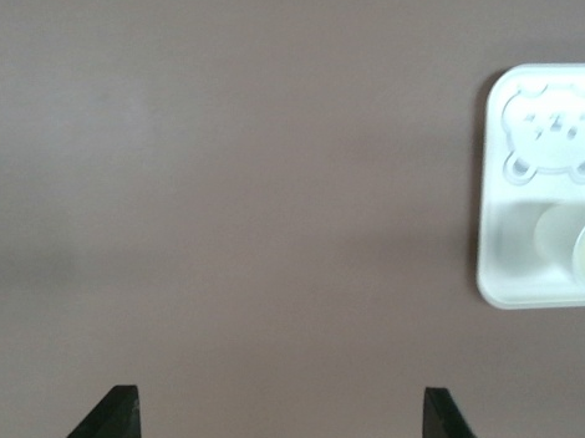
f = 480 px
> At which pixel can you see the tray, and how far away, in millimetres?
<532, 275>, 453 millimetres
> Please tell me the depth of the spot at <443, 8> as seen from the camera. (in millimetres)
about 414 millimetres
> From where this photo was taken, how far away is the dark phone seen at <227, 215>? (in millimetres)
not in this picture
